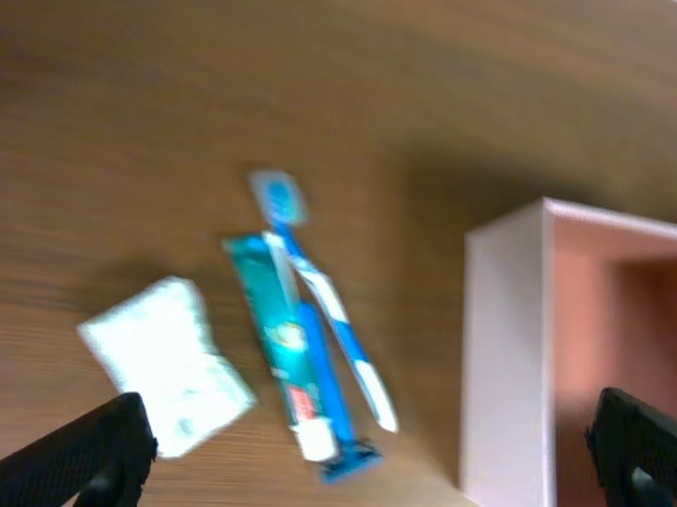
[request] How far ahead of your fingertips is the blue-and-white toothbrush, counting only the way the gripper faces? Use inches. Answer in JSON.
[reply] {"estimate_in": 8.9}
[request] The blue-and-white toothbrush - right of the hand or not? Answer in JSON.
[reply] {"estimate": false}
